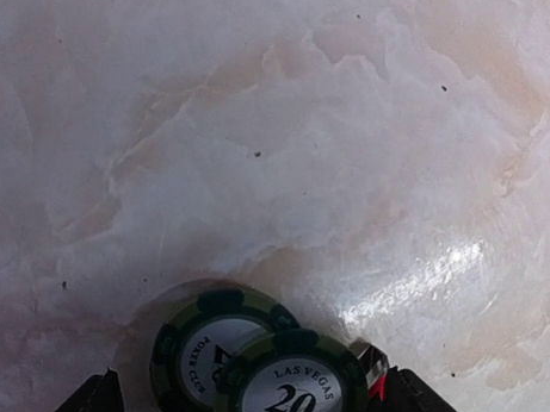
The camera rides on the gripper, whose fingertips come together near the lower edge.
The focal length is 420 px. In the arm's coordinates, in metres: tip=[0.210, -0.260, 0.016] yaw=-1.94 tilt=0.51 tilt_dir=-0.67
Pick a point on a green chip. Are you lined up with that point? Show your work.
Green chip: pixel (203, 336)
Going straight down, the gripper lands at: (251, 395)
Gap right in the image ≈ -0.012 m
Gap up in the image ≈ 0.016 m
Image right, in the arm's axes = (cos(yaw), sin(yaw)) = (cos(-1.94), sin(-1.94)) = (-0.361, -0.933)
Image up, in the arm's axes = (-sin(yaw), cos(yaw)) = (0.933, -0.361)
Move = gap right * image right + gap up * image up = -0.012 * (-0.361, -0.933) + 0.016 * (0.933, -0.361) = (0.019, 0.005) m
New position = tip + move = (0.210, -0.260) + (0.019, 0.005) = (0.229, -0.255) m
Distance to move = sqrt(0.019^2 + 0.005^2) = 0.01965 m
Lined up (within 0.02 m)? 0.01965 < 0.02, so yes
